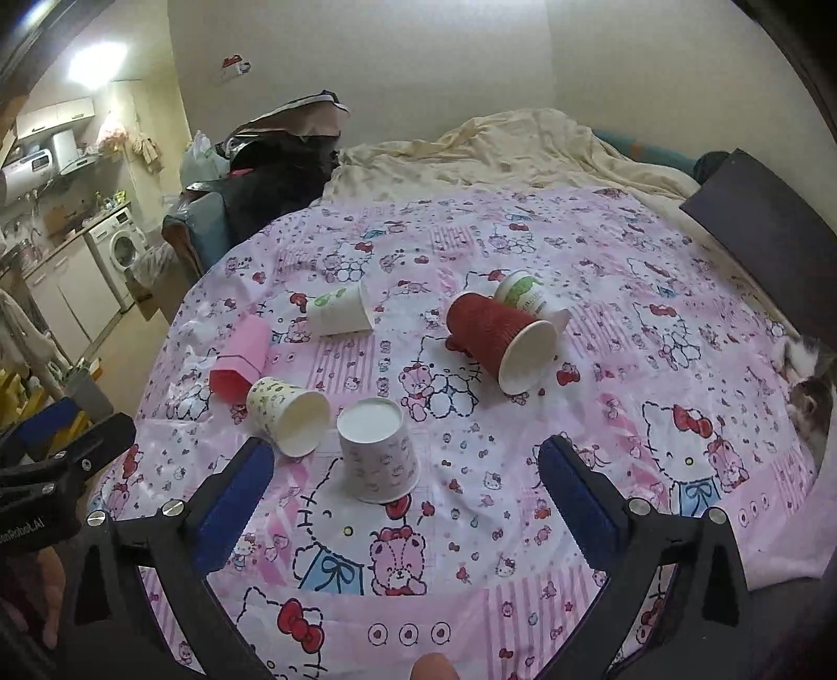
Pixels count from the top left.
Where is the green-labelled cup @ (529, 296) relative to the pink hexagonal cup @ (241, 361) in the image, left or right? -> right
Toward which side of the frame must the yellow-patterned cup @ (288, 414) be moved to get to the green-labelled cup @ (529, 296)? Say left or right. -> right
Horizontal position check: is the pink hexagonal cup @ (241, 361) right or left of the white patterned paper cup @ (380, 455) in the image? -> left
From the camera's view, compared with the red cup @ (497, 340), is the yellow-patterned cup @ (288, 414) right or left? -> left
